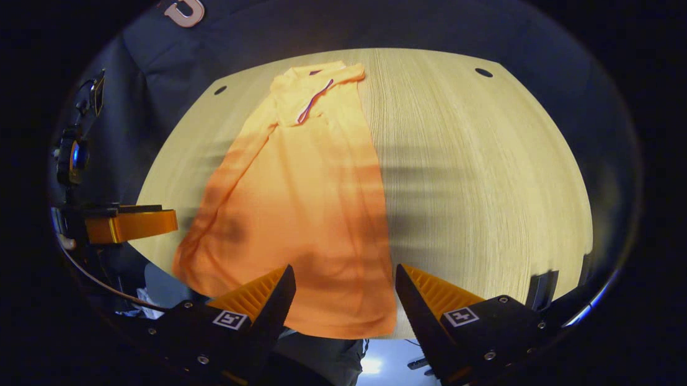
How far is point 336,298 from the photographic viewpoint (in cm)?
18.7

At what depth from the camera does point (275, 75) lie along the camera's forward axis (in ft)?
1.50

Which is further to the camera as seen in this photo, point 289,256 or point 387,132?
point 387,132

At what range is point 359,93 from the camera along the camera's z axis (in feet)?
1.12

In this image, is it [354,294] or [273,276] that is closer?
[273,276]

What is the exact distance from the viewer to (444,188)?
22.6cm

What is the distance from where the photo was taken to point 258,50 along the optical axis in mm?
461

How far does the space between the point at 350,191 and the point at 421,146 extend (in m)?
0.13

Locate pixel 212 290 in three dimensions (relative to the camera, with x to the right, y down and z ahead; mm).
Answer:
(-178, 153, 196)

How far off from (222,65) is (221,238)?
2.402ft

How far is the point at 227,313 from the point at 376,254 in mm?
167

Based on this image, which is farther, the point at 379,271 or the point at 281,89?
the point at 281,89

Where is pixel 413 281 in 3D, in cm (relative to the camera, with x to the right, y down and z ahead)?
(4.6, 6.7, 11.4)

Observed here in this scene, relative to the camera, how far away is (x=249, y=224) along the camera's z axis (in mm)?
238

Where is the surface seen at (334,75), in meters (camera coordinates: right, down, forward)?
(-0.018, -0.293, 0.365)

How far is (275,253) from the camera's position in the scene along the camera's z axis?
219 mm

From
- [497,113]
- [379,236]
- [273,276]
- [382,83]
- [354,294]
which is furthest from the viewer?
[382,83]

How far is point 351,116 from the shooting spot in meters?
0.31

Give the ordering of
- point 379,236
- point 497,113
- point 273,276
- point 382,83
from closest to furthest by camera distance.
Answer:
point 273,276
point 379,236
point 497,113
point 382,83

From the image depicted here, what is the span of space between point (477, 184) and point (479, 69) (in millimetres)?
459

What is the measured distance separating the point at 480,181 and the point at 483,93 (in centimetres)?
27.6

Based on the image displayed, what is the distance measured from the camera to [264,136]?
0.30 m

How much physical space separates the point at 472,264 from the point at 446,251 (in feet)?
0.13
